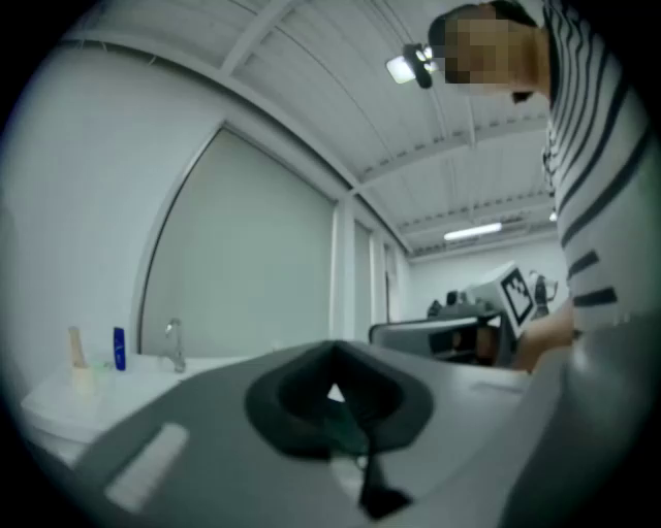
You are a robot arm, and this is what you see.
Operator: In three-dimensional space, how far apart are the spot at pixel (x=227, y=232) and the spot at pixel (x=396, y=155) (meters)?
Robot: Approx. 2.0 metres
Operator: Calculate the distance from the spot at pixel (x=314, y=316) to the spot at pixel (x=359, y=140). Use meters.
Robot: Approx. 1.9 metres
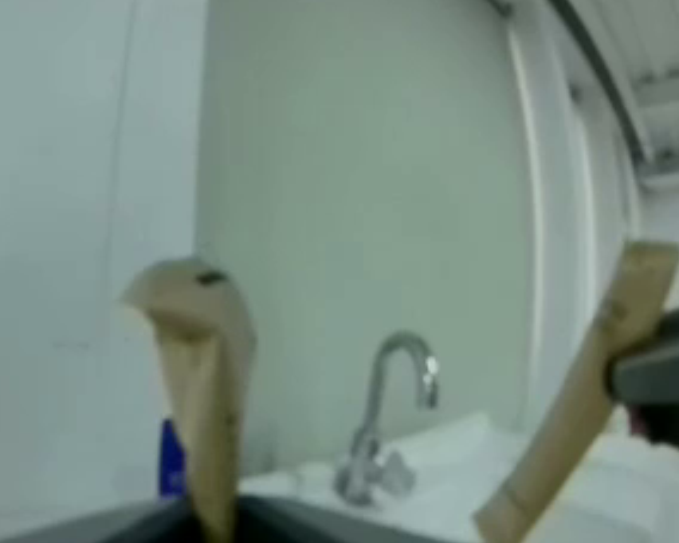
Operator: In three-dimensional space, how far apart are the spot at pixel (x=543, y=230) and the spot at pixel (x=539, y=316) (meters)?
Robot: Approx. 0.4 metres
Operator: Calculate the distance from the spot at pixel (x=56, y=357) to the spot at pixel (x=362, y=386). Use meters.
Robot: Approx. 0.6 metres
